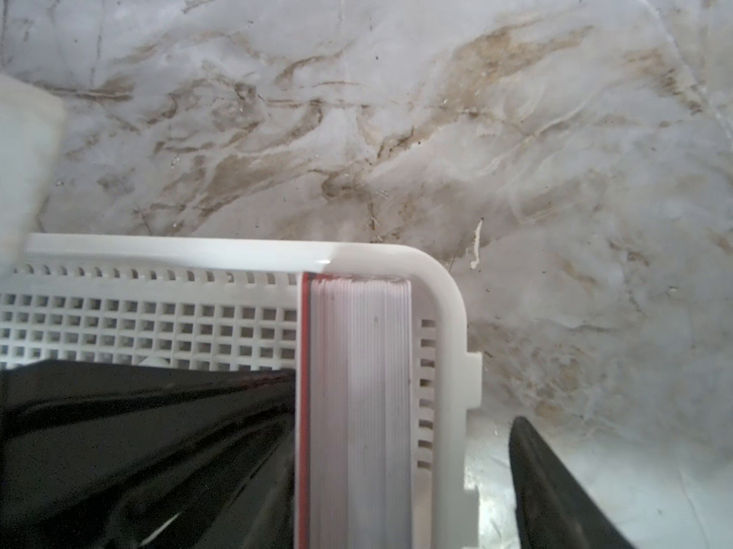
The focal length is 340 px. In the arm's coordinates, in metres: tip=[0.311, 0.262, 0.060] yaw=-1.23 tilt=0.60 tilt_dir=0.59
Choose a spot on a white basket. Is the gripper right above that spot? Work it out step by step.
White basket: at (123, 321)
Spot straight below the gripper: (409, 438)
Gap right in the image ≈ -0.121 m
Gap up in the image ≈ 0.027 m
Image right, in the arm's axes = (cos(yaw), sin(yaw)) = (cos(-1.23), sin(-1.23)) = (0.334, -0.942)
Image up, in the arm's axes = (-sin(yaw), cos(yaw)) = (0.942, 0.334)
Move = gap right * image right + gap up * image up = -0.121 * (0.334, -0.942) + 0.027 * (0.942, 0.334) = (-0.015, 0.123) m
Goal = tip + move = (0.311, 0.262) + (-0.015, 0.123) = (0.296, 0.385) m
Length of the move = sqrt((-0.015)^2 + 0.123^2) = 0.124 m
Lined up (within 0.02 m)? 0.124 >= 0.02, so no
